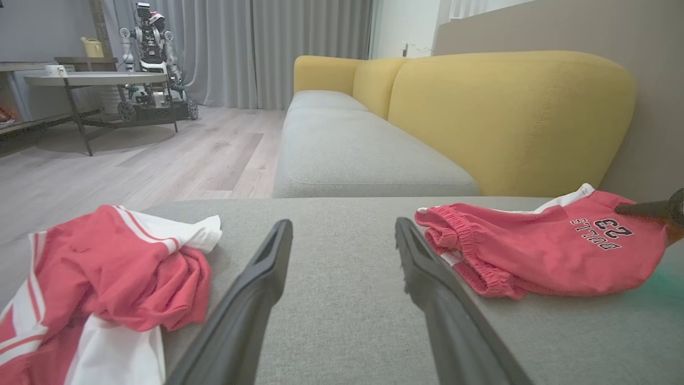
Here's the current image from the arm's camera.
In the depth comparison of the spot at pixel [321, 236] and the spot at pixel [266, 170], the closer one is the spot at pixel [321, 236].
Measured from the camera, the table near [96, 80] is 1514 millimeters away.
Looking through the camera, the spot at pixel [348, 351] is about 215 millimeters away.
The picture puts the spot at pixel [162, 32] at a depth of 2271 millimeters.
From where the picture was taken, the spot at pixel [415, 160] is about 752 millimeters away.
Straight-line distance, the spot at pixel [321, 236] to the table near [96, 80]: 2034 millimeters.
